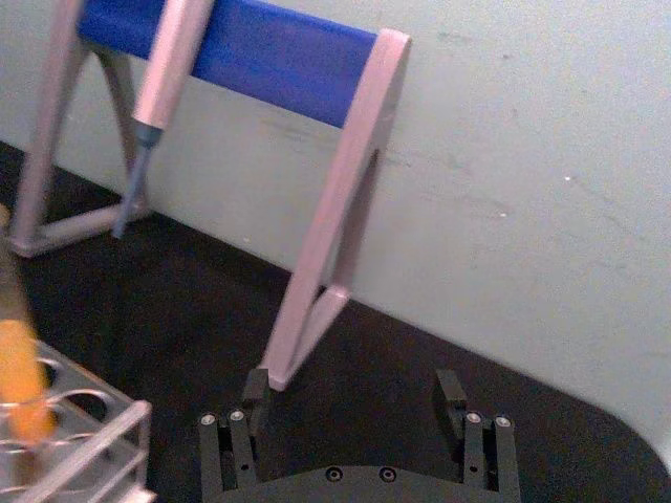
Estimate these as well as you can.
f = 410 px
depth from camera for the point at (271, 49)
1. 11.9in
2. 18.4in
1
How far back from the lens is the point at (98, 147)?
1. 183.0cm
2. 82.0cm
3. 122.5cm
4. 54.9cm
4
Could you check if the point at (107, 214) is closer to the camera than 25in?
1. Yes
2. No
1
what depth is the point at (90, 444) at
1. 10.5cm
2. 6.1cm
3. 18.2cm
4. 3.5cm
3
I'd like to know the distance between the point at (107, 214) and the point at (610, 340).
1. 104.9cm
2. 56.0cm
2
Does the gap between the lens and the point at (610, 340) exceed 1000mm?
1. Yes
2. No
2
